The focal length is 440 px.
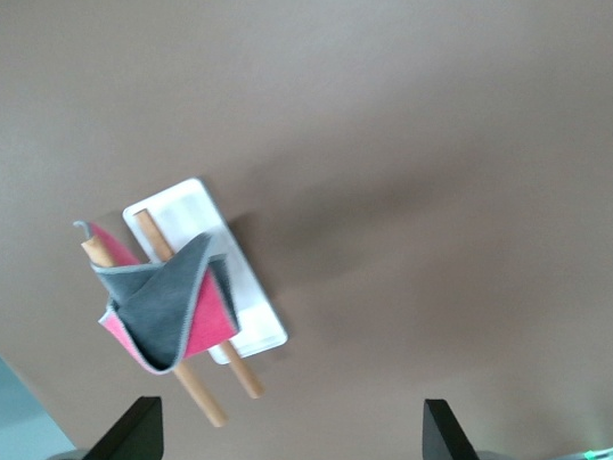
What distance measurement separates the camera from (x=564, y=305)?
52.1 centimetres

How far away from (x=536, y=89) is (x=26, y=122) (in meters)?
0.55

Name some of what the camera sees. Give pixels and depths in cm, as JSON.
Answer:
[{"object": "towel", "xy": [166, 304], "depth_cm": 41.8}]

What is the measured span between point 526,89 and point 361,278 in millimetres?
271

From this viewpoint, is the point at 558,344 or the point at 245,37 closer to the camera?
the point at 245,37

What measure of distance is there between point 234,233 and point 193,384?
0.17 metres

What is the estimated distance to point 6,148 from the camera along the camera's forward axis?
516mm

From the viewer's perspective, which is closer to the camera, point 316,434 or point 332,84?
point 332,84

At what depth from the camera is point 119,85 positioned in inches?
18.78

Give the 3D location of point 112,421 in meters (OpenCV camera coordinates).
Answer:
(-0.292, 0.289, 0.664)

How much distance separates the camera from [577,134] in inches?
17.64

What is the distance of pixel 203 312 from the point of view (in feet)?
1.43

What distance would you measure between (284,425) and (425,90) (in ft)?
1.61

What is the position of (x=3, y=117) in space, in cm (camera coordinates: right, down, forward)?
(-33.6, -12.4, 50.3)

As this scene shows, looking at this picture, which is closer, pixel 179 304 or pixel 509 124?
pixel 179 304

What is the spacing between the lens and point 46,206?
1.772ft

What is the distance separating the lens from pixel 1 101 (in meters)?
0.50

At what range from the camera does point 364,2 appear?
16.69 inches
